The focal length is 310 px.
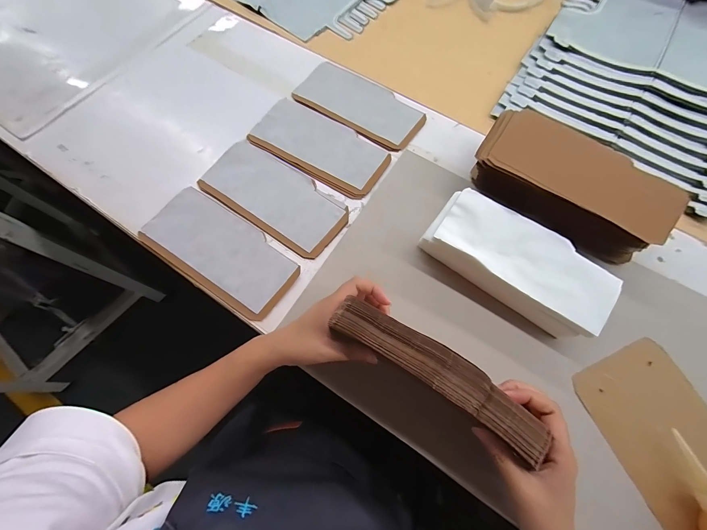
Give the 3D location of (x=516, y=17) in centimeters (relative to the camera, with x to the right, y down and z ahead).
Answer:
(31.6, -48.0, 59.7)

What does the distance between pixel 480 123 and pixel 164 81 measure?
0.558 metres

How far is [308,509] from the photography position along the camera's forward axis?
28.3cm

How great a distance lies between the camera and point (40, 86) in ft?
1.771

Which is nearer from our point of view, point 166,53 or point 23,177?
point 166,53

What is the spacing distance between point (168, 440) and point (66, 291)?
0.962 meters

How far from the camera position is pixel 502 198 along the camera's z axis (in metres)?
0.448

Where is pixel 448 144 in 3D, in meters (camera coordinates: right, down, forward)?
(0.154, -0.196, 0.500)

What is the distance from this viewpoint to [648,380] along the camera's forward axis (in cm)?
35.9

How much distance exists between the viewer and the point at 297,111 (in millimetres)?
527

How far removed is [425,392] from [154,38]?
779mm

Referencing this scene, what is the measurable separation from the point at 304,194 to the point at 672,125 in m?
0.596

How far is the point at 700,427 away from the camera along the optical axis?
0.342m

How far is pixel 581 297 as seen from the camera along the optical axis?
0.358 meters

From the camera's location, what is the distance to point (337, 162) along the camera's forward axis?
49.0 cm

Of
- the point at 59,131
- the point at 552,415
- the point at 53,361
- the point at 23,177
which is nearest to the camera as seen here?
the point at 552,415

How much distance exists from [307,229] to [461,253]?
0.213 metres

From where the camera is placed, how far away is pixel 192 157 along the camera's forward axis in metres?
0.494

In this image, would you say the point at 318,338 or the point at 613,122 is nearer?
the point at 318,338

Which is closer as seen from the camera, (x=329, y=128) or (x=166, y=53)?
(x=329, y=128)

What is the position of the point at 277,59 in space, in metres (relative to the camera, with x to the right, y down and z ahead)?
(-0.147, -0.401, 0.600)

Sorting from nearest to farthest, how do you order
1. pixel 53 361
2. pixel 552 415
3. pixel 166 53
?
1. pixel 552 415
2. pixel 166 53
3. pixel 53 361

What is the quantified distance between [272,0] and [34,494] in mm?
812
